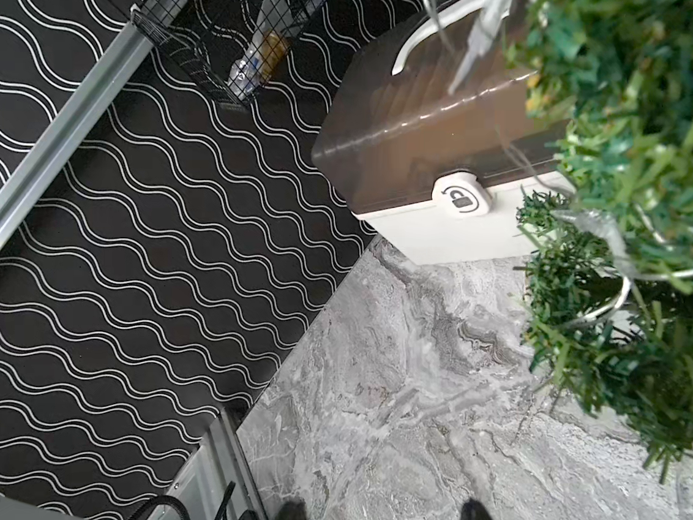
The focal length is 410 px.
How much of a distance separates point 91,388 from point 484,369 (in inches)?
21.61

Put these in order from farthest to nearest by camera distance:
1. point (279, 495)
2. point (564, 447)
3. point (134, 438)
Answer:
1. point (134, 438)
2. point (279, 495)
3. point (564, 447)

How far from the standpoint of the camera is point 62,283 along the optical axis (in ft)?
1.86

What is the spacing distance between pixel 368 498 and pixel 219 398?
36.6 cm

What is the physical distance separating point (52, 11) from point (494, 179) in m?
0.49

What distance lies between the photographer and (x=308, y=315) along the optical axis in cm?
74.8

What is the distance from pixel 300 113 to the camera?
0.64 m

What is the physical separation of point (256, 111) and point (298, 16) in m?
0.16

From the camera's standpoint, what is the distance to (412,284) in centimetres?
56.6

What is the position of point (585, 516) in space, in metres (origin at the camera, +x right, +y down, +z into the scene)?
(0.189, 0.189, 0.292)

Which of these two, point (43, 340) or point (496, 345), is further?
point (43, 340)

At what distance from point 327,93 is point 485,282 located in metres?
0.37

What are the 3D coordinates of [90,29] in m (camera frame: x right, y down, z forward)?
(-0.278, -0.235, 0.507)

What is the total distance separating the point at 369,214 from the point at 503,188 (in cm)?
16.9

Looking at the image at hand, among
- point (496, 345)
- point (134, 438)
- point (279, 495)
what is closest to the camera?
point (496, 345)

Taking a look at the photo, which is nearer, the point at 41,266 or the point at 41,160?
the point at 41,160

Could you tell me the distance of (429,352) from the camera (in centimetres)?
48.6

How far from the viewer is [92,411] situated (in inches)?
24.66

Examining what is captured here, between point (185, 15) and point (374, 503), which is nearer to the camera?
point (374, 503)

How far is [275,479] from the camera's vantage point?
556mm

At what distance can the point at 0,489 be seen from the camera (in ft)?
1.96

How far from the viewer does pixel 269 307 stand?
0.71 metres

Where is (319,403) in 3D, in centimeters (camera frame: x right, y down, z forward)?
(-3.6, 18.9, 57.2)
